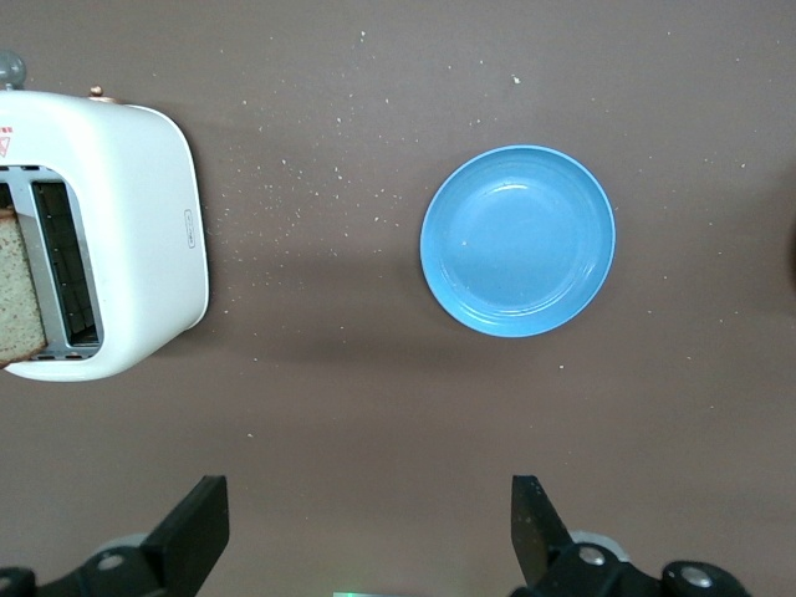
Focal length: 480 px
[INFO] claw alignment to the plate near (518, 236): Right 13.1 centimetres, then up 10.2 centimetres
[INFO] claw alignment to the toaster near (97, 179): Left 21.0 centimetres, then up 13.5 centimetres
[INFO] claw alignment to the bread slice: Left 27.6 centimetres, then up 1.7 centimetres
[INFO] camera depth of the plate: 50.6 centimetres
